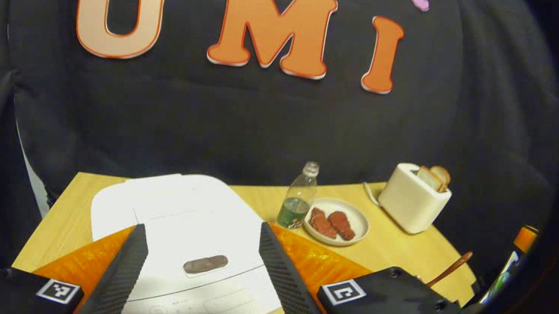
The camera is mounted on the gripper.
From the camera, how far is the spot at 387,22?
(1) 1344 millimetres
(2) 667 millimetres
2

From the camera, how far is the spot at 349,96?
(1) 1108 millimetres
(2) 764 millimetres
2

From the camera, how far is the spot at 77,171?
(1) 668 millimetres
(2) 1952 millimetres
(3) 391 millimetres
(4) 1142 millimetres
1

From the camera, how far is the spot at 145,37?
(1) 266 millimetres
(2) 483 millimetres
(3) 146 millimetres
2

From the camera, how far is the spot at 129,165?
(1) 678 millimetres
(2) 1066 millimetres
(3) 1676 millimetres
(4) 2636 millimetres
1

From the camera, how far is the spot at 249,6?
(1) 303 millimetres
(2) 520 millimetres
2

